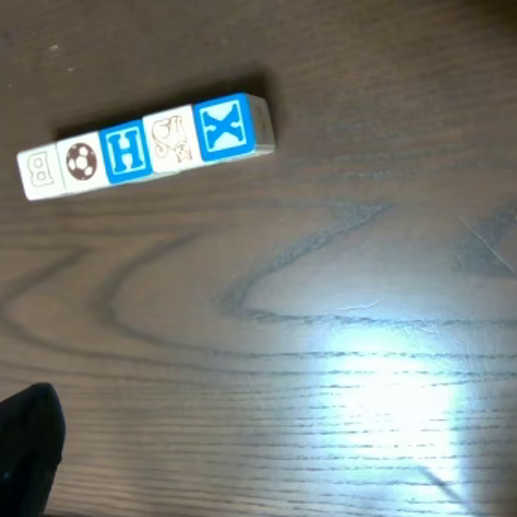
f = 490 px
> What's the move from fingertips to the block at column 232, row 117, per gripper axis?
Options: 3 cm to the right, 3 cm down, 17 cm forward | 3 cm to the left, 3 cm up, 17 cm forward | 3 cm to the right, 3 cm up, 17 cm forward | 3 cm to the left, 3 cm down, 17 cm forward
3 cm to the left, 3 cm up, 17 cm forward
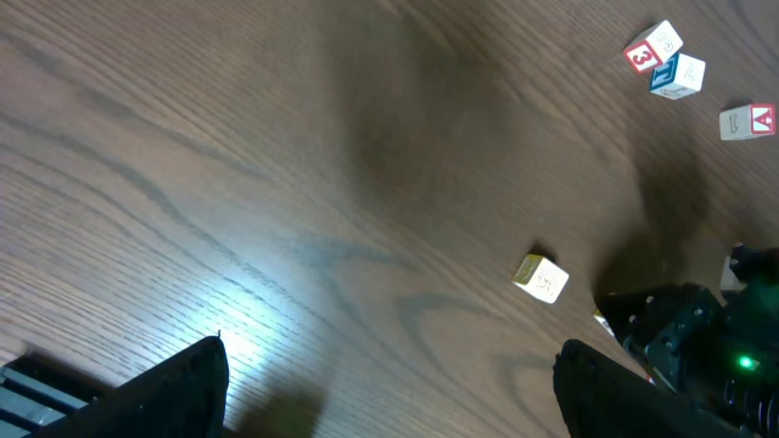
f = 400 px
> What's the move from fingertips to the block at column 653, row 48, per gripper axis?
Options: 24 cm to the right, 6 cm down, 33 cm forward | 24 cm to the right, 6 cm up, 33 cm forward | 24 cm to the left, 6 cm up, 33 cm forward | 24 cm to the left, 6 cm down, 33 cm forward
24 cm to the right, 6 cm up, 33 cm forward
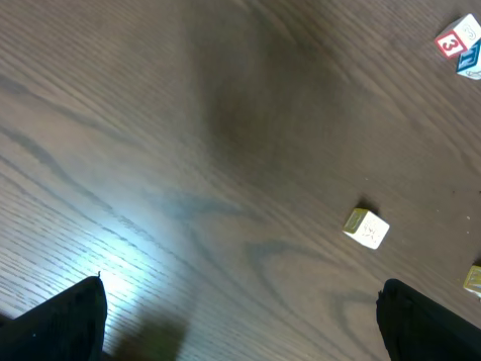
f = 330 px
> What's the move from fingertips to the block at column 459, row 36, per gripper axis?
Options: 24 cm to the left, 6 cm up, 32 cm forward | 24 cm to the left, 6 cm down, 32 cm forward | 24 cm to the right, 6 cm up, 32 cm forward | 24 cm to the right, 6 cm down, 32 cm forward
24 cm to the right, 6 cm up, 32 cm forward
